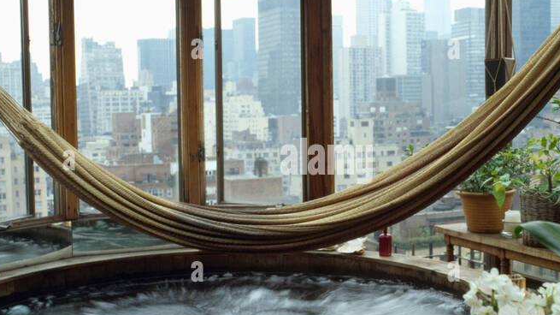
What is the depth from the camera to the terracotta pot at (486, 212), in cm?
405.9
